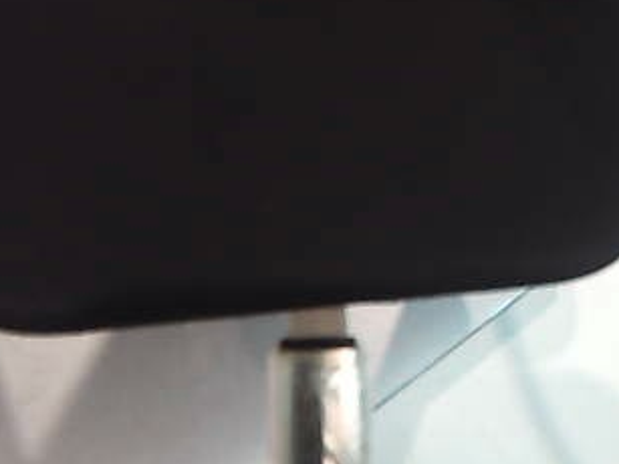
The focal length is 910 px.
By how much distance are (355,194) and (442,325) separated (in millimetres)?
153

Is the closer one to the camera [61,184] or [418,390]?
[61,184]

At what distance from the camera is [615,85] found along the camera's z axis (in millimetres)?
93

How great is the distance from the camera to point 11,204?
0.085 metres

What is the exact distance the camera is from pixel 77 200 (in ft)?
0.280

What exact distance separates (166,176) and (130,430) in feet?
0.413

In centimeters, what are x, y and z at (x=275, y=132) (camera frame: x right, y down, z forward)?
(-0.3, -0.9, 8.7)

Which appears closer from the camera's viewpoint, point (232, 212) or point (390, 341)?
point (232, 212)

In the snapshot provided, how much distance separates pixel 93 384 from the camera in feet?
0.661

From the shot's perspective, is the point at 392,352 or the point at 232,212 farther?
the point at 392,352

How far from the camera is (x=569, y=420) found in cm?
25.5

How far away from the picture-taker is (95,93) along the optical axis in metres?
0.085

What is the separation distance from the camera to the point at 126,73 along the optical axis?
0.281 feet

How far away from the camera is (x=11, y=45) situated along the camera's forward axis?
85 mm

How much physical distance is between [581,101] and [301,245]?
0.033 m

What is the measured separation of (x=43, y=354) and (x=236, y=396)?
42 mm

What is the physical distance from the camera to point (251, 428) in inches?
8.17

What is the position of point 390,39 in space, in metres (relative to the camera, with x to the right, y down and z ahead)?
(0.008, -0.019, 0.089)

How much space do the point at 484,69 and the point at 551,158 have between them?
0.011m

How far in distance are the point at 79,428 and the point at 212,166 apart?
0.126m

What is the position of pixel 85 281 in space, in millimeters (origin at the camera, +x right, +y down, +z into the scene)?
(-20, 5, 86)
